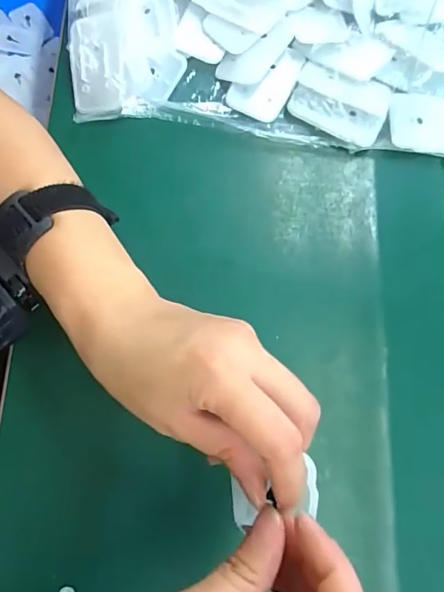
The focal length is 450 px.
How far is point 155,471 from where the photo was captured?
0.310 metres

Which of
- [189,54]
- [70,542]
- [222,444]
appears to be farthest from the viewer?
[189,54]

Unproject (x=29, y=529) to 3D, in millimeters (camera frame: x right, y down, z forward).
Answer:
(-120, 139, 282)

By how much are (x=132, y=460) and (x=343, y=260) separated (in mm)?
199

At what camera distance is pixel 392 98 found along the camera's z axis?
32.5 centimetres

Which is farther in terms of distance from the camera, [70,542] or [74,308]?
[70,542]

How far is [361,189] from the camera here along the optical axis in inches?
12.99

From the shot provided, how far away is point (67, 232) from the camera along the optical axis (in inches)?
9.47

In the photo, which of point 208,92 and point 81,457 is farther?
point 208,92

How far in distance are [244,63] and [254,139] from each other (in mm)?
63

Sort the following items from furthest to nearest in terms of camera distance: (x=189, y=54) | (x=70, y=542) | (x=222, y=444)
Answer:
(x=189, y=54), (x=70, y=542), (x=222, y=444)

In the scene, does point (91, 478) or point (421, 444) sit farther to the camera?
point (421, 444)

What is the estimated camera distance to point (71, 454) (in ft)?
0.986

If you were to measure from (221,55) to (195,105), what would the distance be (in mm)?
48

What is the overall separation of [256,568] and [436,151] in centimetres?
29.0

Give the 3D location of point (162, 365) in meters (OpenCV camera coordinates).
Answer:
(-0.028, 0.028, 0.198)

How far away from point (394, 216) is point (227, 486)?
226 mm

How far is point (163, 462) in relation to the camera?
1.026ft

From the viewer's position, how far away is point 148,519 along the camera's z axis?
0.300 meters

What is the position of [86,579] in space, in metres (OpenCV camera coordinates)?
(-0.083, 0.165, 0.282)

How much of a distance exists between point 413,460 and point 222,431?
0.200 metres

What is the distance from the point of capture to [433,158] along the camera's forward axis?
1.109ft

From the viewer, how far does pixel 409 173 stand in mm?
340
